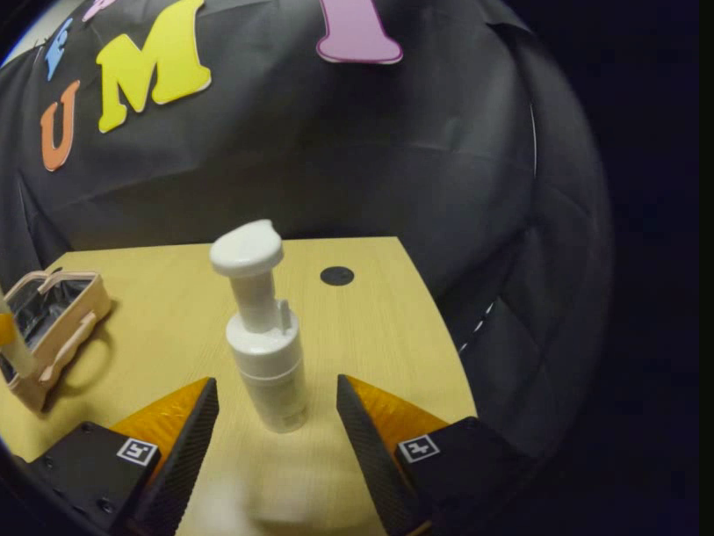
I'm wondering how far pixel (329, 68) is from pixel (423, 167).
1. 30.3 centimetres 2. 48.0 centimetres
1
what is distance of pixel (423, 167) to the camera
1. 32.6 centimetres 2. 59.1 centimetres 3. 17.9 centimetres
2
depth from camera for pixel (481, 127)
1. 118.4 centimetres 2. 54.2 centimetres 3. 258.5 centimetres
2
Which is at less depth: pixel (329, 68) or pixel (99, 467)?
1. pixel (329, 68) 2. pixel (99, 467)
2
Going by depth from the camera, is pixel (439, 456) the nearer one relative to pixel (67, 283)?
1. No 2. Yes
2
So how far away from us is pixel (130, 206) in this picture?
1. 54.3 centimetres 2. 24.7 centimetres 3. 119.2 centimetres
1
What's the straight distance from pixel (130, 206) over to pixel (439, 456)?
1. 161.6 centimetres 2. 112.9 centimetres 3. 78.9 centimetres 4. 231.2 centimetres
3
